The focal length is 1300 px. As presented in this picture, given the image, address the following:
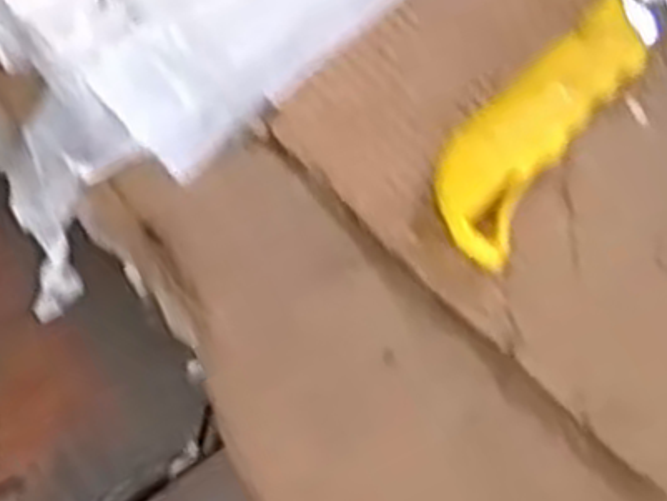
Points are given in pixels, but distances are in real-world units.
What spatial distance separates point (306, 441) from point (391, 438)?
0.032 meters

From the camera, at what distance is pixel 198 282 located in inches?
20.14

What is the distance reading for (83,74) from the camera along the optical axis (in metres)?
0.524

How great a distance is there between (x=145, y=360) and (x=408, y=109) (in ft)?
2.453

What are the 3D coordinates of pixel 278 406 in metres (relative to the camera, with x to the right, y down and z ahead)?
(-0.021, 0.059, 0.501)

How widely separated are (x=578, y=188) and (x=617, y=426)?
9.7 centimetres

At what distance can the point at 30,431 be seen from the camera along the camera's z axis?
1.204 m

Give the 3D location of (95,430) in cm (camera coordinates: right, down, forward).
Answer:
(-21.7, 16.4, 120.6)

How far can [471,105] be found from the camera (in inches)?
20.37

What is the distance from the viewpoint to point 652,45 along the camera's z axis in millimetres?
535

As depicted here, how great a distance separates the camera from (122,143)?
1.703 ft

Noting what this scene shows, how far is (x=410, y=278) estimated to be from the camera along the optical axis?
20.17 inches

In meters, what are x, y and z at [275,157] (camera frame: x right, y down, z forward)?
(-0.024, -0.038, 0.525)

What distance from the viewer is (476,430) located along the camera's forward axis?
0.496 meters

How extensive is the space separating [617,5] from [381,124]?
0.378ft

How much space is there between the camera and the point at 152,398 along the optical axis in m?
1.214

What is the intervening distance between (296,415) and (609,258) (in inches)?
5.37

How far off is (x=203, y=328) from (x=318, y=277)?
0.160 ft
